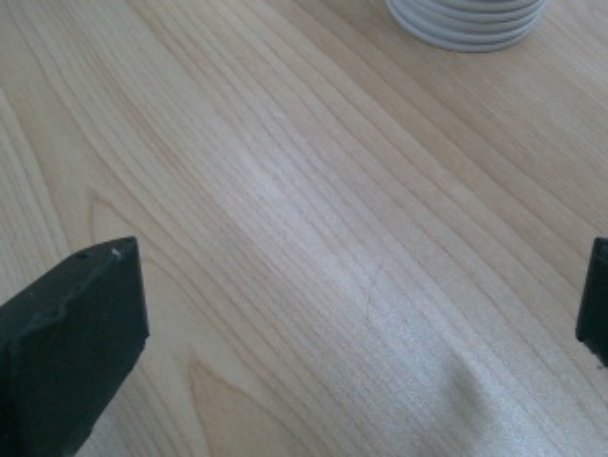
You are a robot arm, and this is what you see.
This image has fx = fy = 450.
* **closer to camera (point x=504, y=19 vs point x=340, y=320):** Point x=340, y=320.
* **estimated depth of point x=203, y=203:** 15.7 cm.
* **point x=181, y=13 camera depth:** 20.7 cm.
* **point x=340, y=320–point x=181, y=13 distance:** 16.1 cm.
